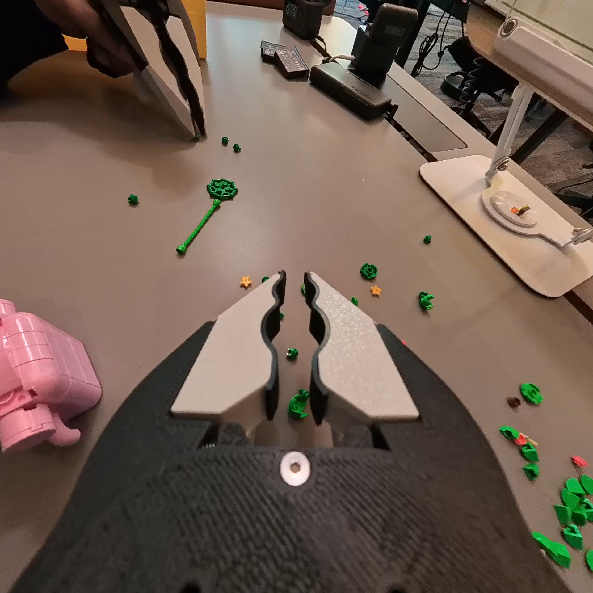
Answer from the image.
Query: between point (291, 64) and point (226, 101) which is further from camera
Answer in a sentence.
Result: In terms of distance to the camera, between point (291, 64) and point (226, 101) the larger belongs to point (291, 64).
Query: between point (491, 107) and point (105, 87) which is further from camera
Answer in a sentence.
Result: In terms of distance to the camera, between point (491, 107) and point (105, 87) the larger belongs to point (491, 107).
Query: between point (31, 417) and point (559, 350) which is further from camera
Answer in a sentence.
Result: In terms of distance to the camera, between point (31, 417) and point (559, 350) the larger belongs to point (559, 350).
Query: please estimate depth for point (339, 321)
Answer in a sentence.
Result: The depth of point (339, 321) is 9.5 centimeters.
